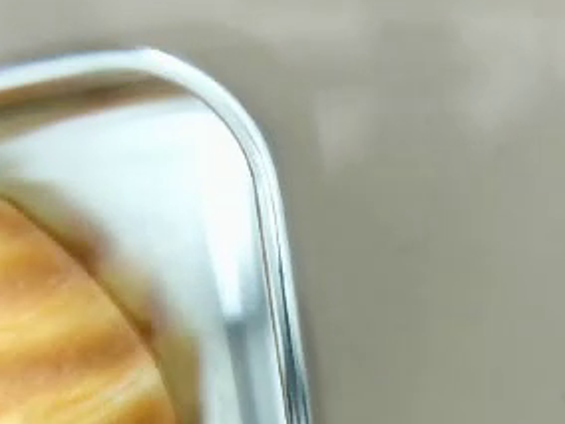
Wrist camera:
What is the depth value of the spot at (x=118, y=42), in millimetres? 179
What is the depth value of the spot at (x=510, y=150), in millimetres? 172
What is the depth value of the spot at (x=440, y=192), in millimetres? 177
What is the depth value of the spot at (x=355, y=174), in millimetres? 179
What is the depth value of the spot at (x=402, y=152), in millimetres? 176
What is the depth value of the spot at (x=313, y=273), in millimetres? 187
